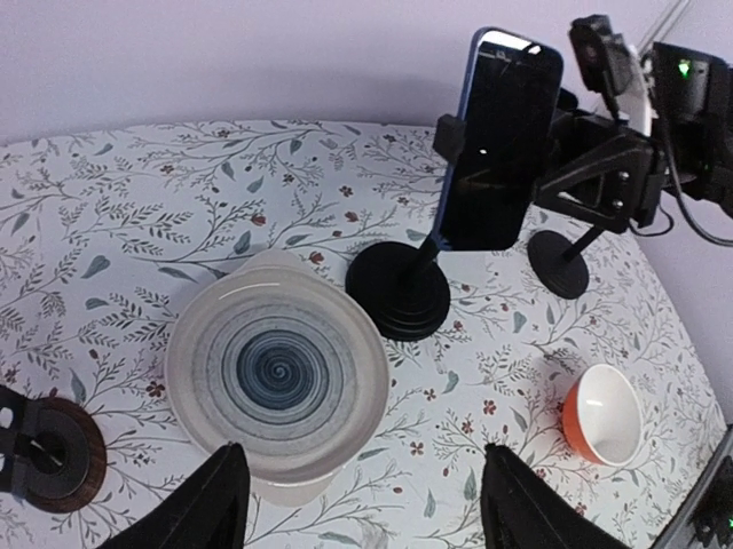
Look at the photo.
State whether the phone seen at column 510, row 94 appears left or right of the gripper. right
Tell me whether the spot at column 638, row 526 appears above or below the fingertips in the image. below
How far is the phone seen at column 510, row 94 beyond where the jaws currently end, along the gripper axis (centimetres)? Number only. 17.0
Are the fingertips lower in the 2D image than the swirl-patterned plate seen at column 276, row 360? yes
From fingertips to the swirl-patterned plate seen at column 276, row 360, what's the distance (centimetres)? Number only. 23.4
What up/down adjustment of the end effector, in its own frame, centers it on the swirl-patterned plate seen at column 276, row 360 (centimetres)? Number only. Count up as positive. -11.7
